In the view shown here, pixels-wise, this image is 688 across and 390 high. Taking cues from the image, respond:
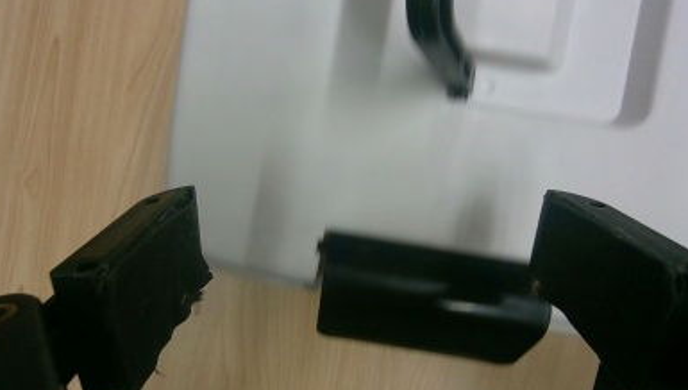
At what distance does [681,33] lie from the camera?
11.7 cm

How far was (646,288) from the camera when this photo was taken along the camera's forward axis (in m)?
0.07

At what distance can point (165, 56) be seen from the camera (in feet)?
0.85

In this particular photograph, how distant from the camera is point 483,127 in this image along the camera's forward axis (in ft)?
0.38

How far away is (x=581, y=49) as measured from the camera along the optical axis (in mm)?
118

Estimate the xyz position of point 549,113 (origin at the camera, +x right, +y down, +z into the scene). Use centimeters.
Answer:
(6.1, -2.4, 11.7)

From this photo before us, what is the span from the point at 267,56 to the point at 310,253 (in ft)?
0.20

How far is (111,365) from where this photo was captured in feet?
0.21

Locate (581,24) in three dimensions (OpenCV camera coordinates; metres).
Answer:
(0.071, -0.051, 0.118)

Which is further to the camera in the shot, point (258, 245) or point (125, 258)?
point (258, 245)

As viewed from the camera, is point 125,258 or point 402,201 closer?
point 125,258

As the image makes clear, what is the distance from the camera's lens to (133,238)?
69 mm

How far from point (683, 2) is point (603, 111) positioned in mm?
39

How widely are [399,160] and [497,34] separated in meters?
0.05

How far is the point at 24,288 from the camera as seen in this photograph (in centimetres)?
26.7

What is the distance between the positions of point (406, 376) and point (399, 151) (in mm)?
204

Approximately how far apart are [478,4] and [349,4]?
0.128 feet

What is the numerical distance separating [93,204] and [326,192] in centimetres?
22.5

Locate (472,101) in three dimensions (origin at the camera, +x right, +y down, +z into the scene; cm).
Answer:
(3.8, -2.8, 11.7)

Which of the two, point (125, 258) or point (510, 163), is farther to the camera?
point (510, 163)

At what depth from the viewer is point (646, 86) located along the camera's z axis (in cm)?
11.8
